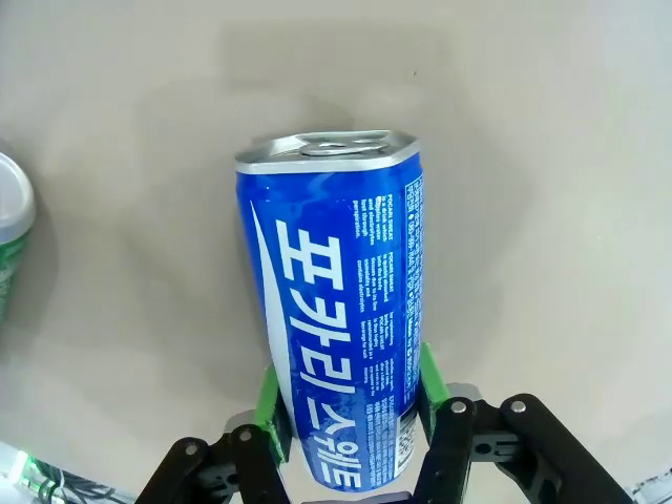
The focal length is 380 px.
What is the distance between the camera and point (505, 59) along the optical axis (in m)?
0.12

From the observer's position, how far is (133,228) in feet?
0.43

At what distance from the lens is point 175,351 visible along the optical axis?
15.9cm

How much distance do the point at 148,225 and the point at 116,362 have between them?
0.08 metres

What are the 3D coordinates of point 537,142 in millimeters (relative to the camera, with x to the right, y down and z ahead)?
(80, -47, 134)

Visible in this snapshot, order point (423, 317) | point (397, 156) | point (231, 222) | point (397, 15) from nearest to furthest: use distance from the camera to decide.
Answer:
point (397, 156) → point (397, 15) → point (231, 222) → point (423, 317)

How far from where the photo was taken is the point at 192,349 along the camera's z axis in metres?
0.16

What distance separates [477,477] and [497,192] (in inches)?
8.43

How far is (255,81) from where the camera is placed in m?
0.12

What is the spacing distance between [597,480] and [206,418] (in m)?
0.18

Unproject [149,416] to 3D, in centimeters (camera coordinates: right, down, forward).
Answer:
(-10.2, 8.6, 17.6)

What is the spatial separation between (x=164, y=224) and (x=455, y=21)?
0.13 meters

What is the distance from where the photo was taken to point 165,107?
11.5 centimetres

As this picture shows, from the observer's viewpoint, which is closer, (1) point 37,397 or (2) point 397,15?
(2) point 397,15

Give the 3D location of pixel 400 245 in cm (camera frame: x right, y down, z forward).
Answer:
(1.5, -0.3, 8.9)

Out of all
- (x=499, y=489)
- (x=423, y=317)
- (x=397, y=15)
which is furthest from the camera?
(x=499, y=489)

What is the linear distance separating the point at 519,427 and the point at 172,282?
13.5cm

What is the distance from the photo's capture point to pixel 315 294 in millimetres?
90

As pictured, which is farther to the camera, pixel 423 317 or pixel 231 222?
pixel 423 317

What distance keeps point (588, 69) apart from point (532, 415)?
0.14 metres

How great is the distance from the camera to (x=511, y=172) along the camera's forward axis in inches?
5.48

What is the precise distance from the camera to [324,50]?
0.374 feet
